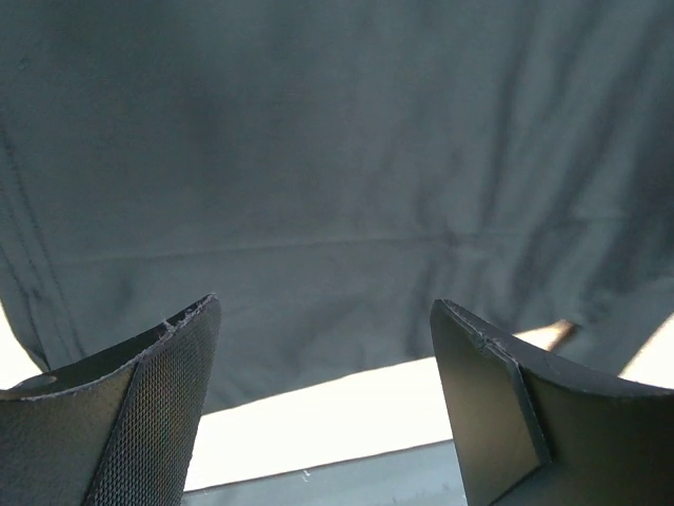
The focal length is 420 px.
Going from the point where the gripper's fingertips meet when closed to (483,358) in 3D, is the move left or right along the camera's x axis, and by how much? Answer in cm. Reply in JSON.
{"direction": "right", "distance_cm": 3.9}

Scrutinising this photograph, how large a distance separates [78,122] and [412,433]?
31.7 cm

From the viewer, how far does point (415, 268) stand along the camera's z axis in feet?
0.878

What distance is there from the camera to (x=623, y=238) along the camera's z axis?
0.336 meters

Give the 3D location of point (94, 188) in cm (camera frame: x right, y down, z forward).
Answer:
(-10.7, -3.0, 18.0)

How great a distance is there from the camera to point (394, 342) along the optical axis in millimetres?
289

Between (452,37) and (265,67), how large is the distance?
0.099 metres

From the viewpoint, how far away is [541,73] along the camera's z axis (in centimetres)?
23.9

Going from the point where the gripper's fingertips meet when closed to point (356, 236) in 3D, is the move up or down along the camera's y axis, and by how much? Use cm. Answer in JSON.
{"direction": "up", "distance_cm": 2.9}

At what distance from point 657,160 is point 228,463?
1.261 ft

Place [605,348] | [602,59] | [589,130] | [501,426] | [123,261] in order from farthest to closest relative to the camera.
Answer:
[605,348], [589,130], [602,59], [123,261], [501,426]

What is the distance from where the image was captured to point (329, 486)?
33.3 centimetres

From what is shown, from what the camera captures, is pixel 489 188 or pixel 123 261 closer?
pixel 123 261

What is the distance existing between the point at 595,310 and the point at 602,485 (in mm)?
357

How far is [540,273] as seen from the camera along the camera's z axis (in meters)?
0.316

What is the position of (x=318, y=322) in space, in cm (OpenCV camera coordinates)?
(-1.2, 4.1, 25.8)

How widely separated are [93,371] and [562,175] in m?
0.294

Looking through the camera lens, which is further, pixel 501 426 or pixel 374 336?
pixel 374 336

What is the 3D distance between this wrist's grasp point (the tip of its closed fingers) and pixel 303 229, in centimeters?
8.5

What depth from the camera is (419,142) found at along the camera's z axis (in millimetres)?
230

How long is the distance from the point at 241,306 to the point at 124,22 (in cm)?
14.3

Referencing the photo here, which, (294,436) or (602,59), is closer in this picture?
(602,59)

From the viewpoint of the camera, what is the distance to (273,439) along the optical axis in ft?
0.944

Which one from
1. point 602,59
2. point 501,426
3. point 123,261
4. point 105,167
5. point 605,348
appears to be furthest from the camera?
point 605,348

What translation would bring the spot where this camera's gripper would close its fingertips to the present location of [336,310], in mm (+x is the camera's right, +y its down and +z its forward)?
(2, 16, 110)

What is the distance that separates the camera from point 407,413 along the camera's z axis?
330mm

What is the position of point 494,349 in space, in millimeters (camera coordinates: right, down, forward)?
(37, 22, 97)
